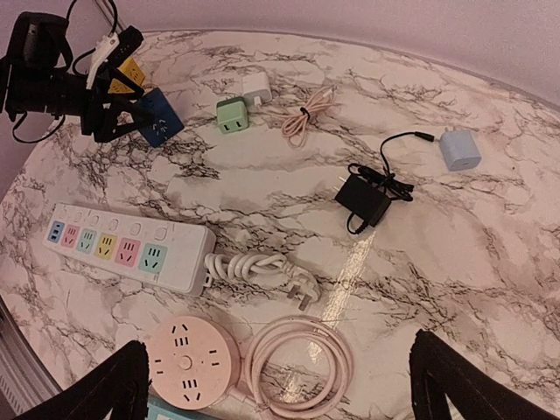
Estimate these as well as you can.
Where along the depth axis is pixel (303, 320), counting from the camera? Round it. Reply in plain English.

The picture puts pixel (303, 320) at a depth of 29 cm.

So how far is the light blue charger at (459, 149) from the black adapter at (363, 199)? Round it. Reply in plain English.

distance from the light blue charger at (459, 149) to the black adapter at (363, 199) is roughly 14 cm

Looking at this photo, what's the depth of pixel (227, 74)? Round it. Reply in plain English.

The distance from the camera to pixel (227, 74) comes out to 49 cm.

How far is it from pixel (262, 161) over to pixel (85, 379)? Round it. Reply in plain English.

The segment joining pixel (262, 161) and pixel (85, 379) has a length of 35 cm.

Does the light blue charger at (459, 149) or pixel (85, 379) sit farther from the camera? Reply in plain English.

Of the light blue charger at (459, 149) and pixel (85, 379), the one sitting further away is the light blue charger at (459, 149).

